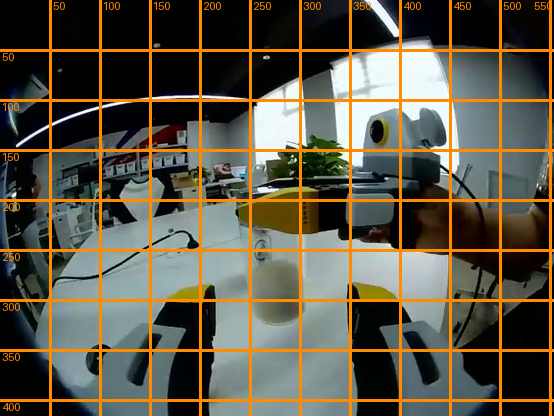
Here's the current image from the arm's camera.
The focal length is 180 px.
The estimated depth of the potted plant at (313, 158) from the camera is 34.6 inches.
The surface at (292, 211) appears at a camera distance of 4.3 inches.
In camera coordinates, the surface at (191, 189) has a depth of 102.3 inches.
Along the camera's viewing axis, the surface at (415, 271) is 11.5 inches out.
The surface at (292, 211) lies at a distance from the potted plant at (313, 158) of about 32.4 inches.
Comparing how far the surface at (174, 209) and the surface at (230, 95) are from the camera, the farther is the surface at (230, 95).
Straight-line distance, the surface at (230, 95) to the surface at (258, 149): 58.4 inches.
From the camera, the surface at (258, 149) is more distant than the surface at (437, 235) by 162.0 inches.
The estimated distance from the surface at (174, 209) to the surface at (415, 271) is 48.2 inches.
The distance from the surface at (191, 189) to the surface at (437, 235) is 115.9 inches.
